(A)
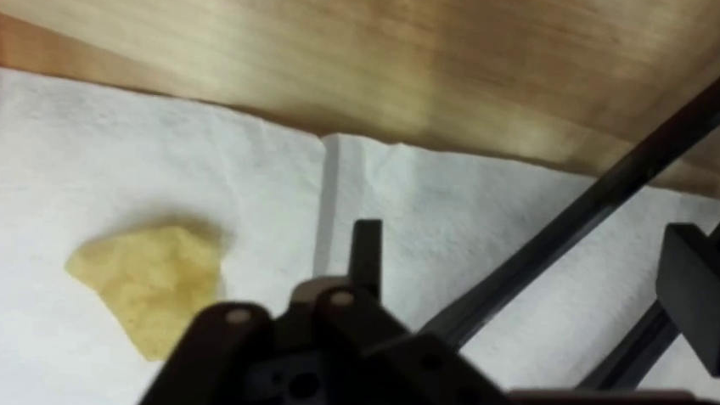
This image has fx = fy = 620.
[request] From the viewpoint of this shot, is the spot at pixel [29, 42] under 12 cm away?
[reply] No.
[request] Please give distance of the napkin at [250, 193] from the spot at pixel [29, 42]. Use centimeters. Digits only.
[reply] 7.7
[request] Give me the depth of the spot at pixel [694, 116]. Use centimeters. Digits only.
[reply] 16.2
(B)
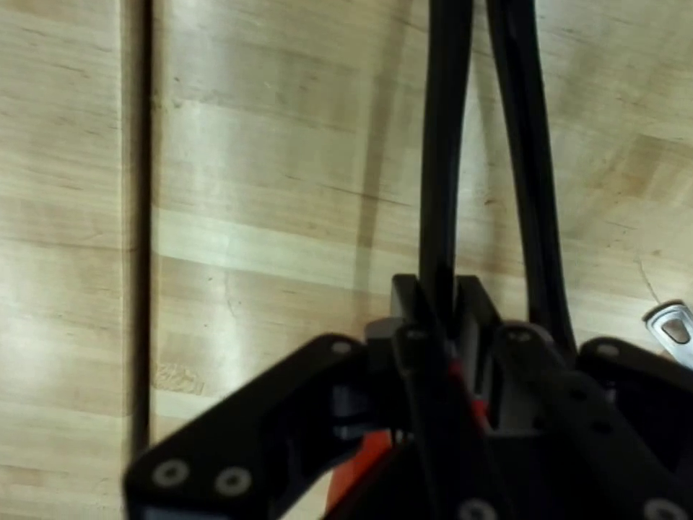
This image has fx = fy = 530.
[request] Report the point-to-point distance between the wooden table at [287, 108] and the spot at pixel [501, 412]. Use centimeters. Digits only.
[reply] 13.1
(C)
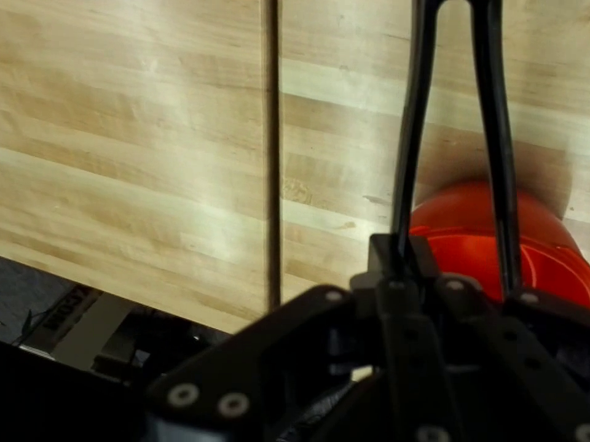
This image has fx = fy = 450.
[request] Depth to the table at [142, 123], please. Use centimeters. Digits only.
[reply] 40.5
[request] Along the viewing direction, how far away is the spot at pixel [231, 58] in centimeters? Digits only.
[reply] 33.0
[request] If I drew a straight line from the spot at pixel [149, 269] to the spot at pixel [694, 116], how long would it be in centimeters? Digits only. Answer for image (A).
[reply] 17.3
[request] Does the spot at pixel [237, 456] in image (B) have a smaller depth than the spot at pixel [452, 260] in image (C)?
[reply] Yes.
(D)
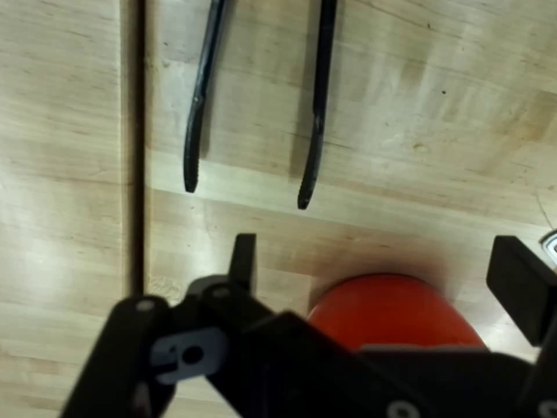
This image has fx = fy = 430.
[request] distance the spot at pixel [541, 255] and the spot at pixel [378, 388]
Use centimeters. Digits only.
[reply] 25.1
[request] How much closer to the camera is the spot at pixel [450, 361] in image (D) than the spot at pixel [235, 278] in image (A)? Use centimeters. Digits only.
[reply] 12.6
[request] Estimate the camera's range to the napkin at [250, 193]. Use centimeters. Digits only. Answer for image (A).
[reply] 20.0
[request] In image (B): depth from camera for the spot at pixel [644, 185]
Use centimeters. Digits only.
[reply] 22.0
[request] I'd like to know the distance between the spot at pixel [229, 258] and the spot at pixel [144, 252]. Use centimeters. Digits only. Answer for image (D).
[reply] 6.0
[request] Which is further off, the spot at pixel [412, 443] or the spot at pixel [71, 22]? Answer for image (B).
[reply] spot at pixel [71, 22]
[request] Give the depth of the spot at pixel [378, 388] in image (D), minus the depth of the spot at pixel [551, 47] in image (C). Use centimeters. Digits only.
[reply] -17.6
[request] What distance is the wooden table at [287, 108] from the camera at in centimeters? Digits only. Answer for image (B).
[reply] 19.8
